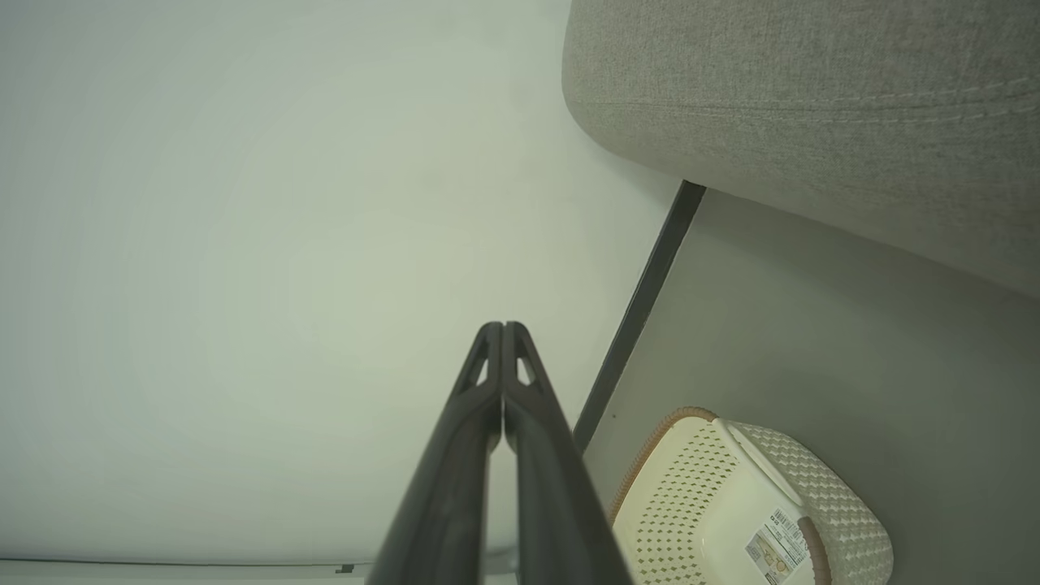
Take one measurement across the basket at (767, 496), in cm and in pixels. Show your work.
Physical size ≈ 25.9 cm
Edge pixels: (617, 496), (856, 496)
Size in pixels = 856 - 617 = 239 px
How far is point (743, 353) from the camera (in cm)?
54.7
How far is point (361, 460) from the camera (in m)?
0.784
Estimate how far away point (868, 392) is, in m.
0.396
